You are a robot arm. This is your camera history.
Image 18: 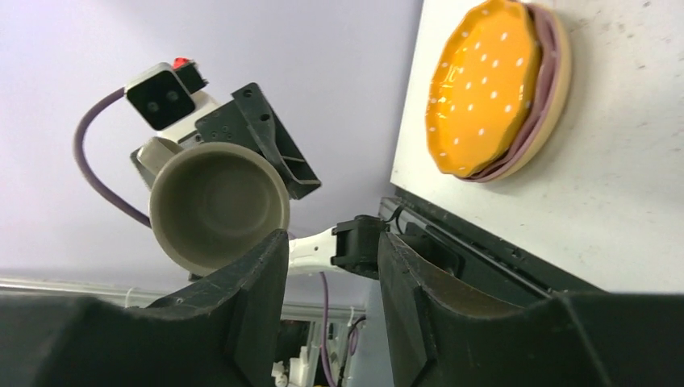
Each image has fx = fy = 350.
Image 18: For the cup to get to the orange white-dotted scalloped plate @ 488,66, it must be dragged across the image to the right.
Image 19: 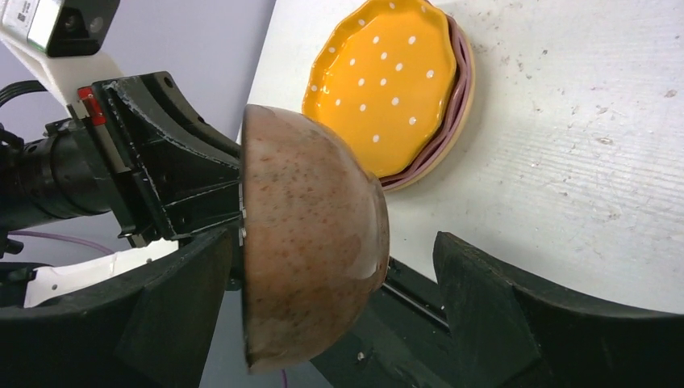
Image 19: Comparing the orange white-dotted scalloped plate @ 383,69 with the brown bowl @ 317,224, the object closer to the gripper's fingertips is the brown bowl.
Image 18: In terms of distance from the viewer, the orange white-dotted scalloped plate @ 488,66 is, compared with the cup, farther.
